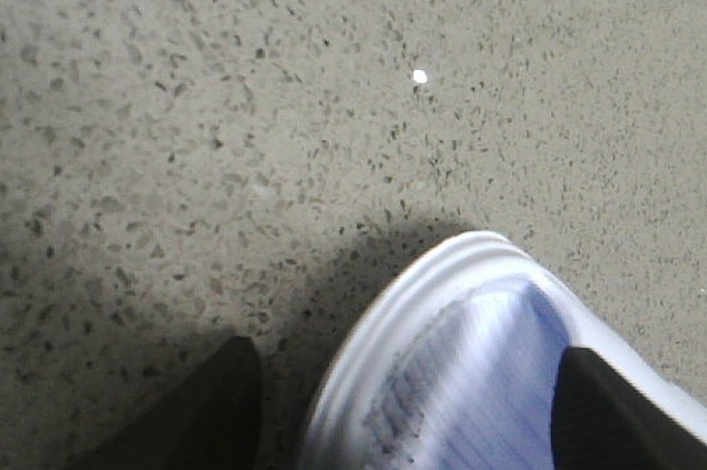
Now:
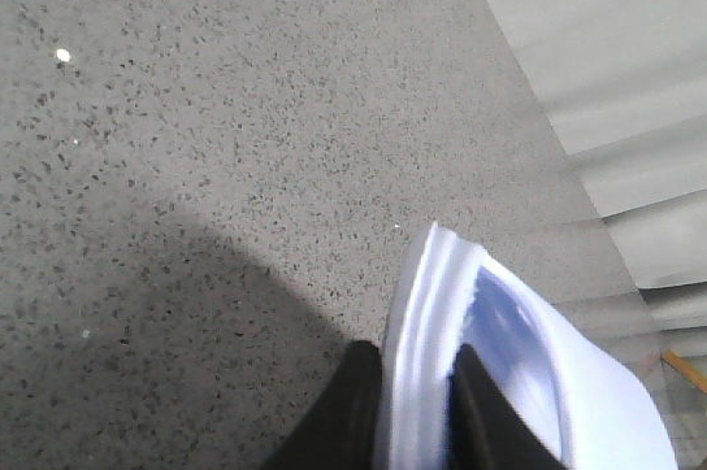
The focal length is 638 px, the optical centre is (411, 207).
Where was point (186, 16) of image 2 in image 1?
[540, 25]
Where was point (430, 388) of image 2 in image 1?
moved
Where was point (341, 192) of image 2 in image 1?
[655, 247]
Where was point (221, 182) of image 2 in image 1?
[544, 234]
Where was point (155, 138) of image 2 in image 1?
[491, 179]
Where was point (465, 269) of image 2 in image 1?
moved
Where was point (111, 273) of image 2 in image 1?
hidden
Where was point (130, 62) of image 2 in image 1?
[480, 85]
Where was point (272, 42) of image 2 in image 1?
[616, 56]
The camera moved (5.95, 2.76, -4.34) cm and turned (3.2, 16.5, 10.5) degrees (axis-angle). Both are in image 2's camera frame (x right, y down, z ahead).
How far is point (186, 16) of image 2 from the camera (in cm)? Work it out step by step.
In image 1: (540, 25)
Lens distortion: small
Corrected for the turn = (540, 25) rotated by (-3.2, -16.5, -10.5) degrees = (324, 61)
Disparity in x = 324 - 186 = 138 px
Pixels from centre = 324 - 411 = -87 px
Depth = (focal length · move right - pixels from centre · move ahead) / disparity = (638 · 5.95 - (-87) · (-4.34)) / 138 = (3796.1 - 377.58) / 138 = 3418.52 / 138 = 24.8 cm
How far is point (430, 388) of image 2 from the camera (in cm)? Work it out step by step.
In image 1: it moved, so can't triangulate
Estimated depth ≈ 9.7 cm
